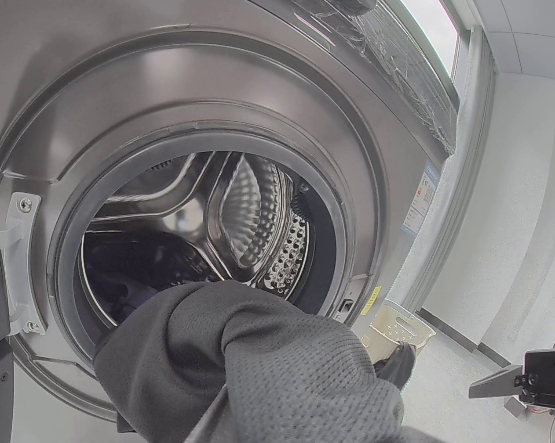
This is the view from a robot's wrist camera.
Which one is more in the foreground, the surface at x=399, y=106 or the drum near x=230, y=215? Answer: the surface at x=399, y=106
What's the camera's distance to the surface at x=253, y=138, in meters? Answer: 0.181 meters
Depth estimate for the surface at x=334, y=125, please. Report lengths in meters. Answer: 0.224 meters
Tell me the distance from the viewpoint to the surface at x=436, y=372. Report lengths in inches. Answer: 43.0 inches
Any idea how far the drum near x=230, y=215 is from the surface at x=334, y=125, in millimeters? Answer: 345 millimeters
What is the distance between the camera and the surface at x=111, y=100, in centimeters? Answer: 12.8 centimeters
